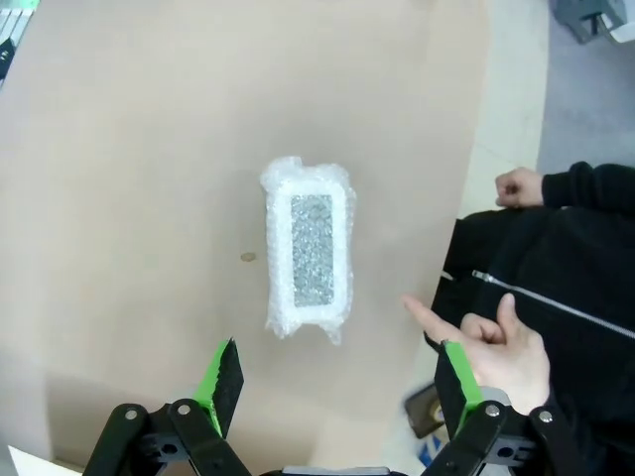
* **viewer distance to the surface at (x=549, y=139):** 147.0 centimetres.
* **sensor-to-surface at (x=412, y=123) distance:** 40.6 centimetres.
* **nearest to cam (the surface at (x=387, y=327)|the surface at (x=207, y=56)):** The surface at (x=207, y=56).
* **the surface at (x=405, y=420) vs the surface at (x=189, y=243) depth delta:** 116.2 centimetres.
* **viewer distance to the surface at (x=471, y=130):** 42.8 centimetres.
